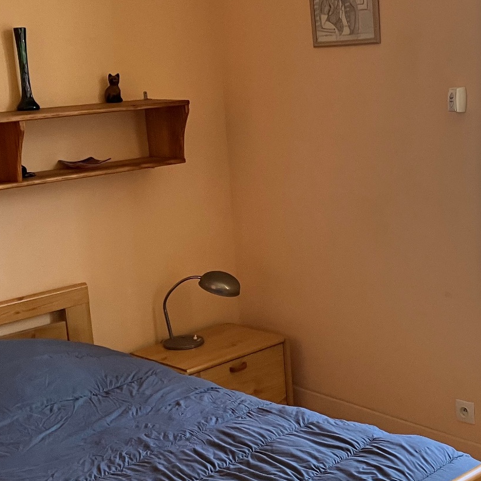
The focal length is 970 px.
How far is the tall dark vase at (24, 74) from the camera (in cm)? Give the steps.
Endpoints: (23, 27), (27, 111)
True span ≈ 27.9 cm
Span in the image = √((27 − 23)² + (111 − 27)²) = 84 px
Distance = focal length × true span / span in the image = 970 × 27.9 / 84 = 322.2 cm
